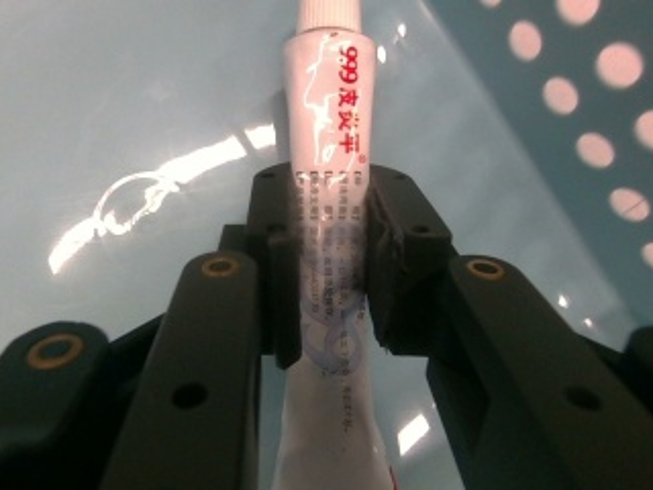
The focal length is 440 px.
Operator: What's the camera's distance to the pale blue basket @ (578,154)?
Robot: Roughly 10.8 cm from the viewpoint.
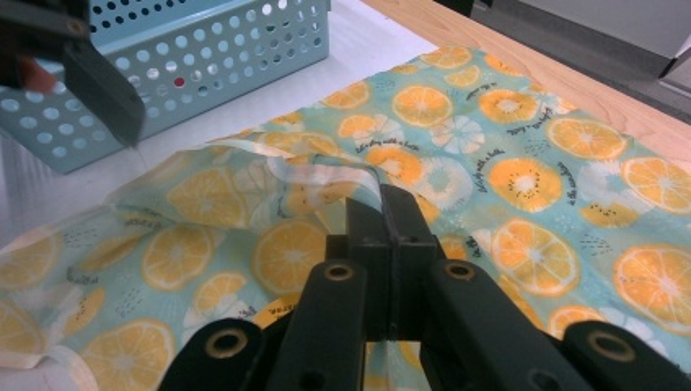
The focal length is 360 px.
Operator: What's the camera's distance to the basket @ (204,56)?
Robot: Roughly 28.7 cm from the viewpoint.
